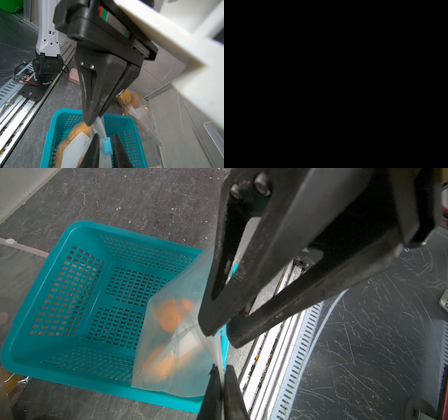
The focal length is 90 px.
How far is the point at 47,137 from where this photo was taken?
22.6cm

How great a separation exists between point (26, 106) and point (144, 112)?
54.0 cm

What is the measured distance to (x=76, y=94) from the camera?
1.496ft

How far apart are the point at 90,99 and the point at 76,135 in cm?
15.1

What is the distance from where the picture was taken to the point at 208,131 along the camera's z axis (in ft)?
1.367

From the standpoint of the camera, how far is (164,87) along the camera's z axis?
787 mm

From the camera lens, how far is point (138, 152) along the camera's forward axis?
0.376 m

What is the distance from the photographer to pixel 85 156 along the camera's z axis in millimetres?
65

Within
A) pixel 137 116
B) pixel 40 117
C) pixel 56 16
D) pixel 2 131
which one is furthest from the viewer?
pixel 137 116

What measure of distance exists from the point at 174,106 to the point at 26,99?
2.758 feet

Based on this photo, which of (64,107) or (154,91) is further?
(154,91)

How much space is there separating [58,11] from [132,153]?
10.9 cm

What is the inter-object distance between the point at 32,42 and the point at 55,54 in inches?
11.01

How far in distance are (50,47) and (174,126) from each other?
0.781 metres

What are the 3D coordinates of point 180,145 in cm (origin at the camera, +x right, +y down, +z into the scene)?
(39.2, 33.5, 56.4)

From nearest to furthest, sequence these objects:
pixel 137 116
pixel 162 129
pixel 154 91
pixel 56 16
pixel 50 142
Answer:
pixel 56 16 → pixel 50 142 → pixel 137 116 → pixel 162 129 → pixel 154 91

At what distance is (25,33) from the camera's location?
1.493 feet

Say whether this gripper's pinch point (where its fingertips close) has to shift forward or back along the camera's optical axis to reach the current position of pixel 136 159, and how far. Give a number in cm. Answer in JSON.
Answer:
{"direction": "back", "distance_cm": 3.3}

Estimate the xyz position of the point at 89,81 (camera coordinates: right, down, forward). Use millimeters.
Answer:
(-27, -2, 111)

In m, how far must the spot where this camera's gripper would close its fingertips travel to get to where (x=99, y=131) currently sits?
0.011

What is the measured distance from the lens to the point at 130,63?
87 millimetres

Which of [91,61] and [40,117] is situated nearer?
[91,61]

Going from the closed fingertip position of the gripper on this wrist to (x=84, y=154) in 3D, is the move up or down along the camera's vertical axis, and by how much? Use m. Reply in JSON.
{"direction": "down", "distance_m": 0.079}

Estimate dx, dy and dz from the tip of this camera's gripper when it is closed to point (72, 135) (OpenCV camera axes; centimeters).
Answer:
(-9.1, 6.4, 12.7)

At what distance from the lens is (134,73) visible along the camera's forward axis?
0.306 feet

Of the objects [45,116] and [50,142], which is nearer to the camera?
[50,142]

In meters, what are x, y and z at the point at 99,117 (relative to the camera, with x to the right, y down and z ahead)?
(-0.014, 0.034, 0.102)
